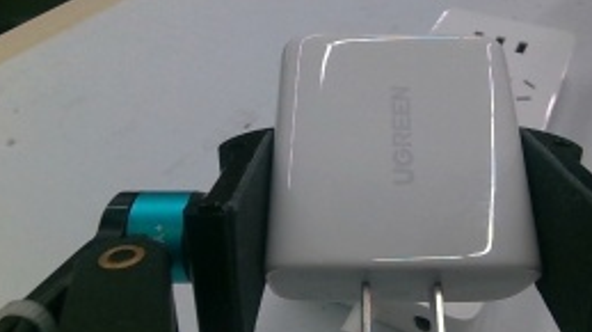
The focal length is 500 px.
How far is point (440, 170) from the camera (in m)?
0.092
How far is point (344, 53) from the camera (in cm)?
10.9
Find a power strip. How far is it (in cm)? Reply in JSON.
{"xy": [540, 46], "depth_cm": 30.5}
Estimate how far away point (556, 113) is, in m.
0.307
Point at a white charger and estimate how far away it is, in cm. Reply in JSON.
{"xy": [401, 225], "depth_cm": 8.7}
